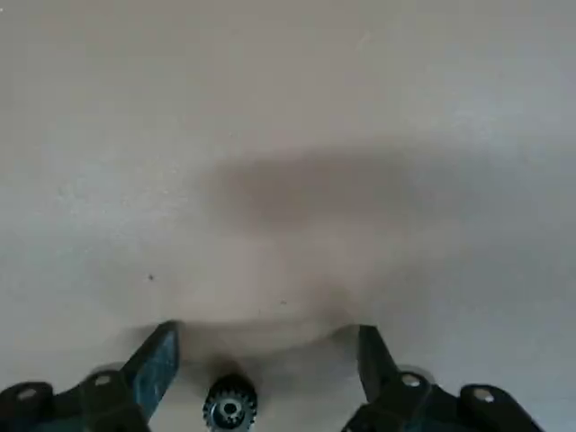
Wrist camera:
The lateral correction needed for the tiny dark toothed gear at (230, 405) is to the left.
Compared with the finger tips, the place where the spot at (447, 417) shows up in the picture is lower.
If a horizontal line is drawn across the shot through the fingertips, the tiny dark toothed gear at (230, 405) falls below it.
